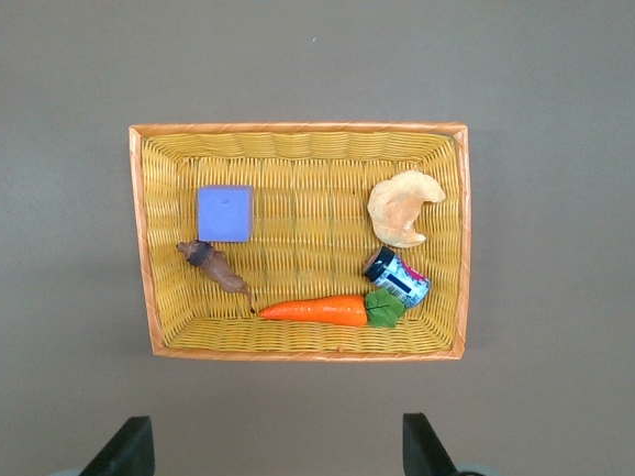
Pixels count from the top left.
**Question:** please estimate depth for the basket at (313, 173)
In mm, please. Roughly is fine.
**Answer:** Approx. 546 millimeters.

**Question:** Would the basket at (313, 173) go between two walls 1000 millimeters apart?
**Answer:** Yes.

